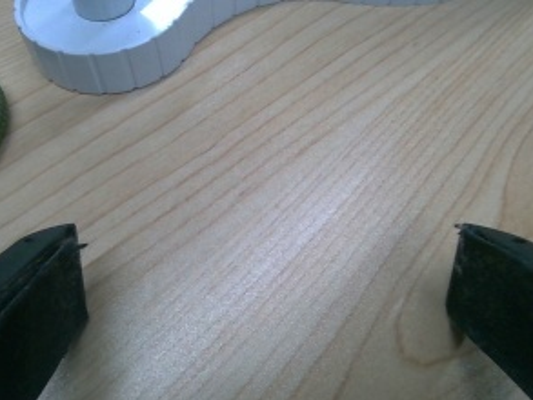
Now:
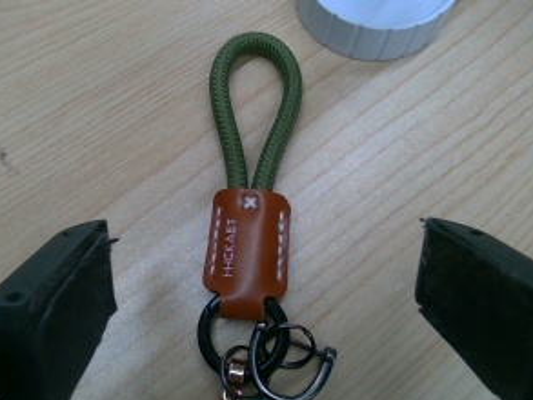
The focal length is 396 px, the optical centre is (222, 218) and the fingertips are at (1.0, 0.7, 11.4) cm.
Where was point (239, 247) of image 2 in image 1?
out of view
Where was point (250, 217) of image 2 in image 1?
out of view
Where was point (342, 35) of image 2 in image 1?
[53, 65]
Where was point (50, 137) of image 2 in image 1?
out of view
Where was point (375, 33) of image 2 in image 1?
[79, 59]
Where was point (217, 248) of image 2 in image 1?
out of view
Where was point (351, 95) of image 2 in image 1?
[68, 131]
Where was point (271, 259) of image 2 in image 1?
out of view
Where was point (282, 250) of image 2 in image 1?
out of view
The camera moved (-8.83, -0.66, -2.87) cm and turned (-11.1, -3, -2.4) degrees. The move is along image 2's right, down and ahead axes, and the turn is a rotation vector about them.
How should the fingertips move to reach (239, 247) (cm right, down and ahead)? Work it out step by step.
In image 1: out of view, so can't triangulate
Depth by eye ≈ 12.1 cm
Right of the camera = (x - centre x) * depth / focal length = (239 - 222) * 12.1 / 396 = 0.5 cm
Down from the camera = (y - centre y) * depth / focal length = (247 - 218) * 12.1 / 396 = 0.9 cm
Offset = (right, down, depth) - fingertips = (0.5, 0.9, 12.1) - (1.0, 0.7, 11.4) = (-0.5, 0.2, 0.7) cm
If I closed now, would that point be between the fingertips? maybe
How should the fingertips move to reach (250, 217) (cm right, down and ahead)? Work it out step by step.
In image 1: out of view, so can't triangulate
Depth by eye ≈ 12.3 cm
Right of the camera = (x - centre x) * depth / focal length = (250 - 222) * 12.3 / 396 = 0.9 cm
Down from the camera = (y - centre y) * depth / focal length = (217 - 218) * 12.3 / 396 = 0.0 cm
Offset = (right, down, depth) - fingertips = (0.9, 0.0, 12.3) - (1.0, 0.7, 11.4) = (-0.1, -0.7, 0.9) cm
If I closed now, would that point be between the fingertips? maybe
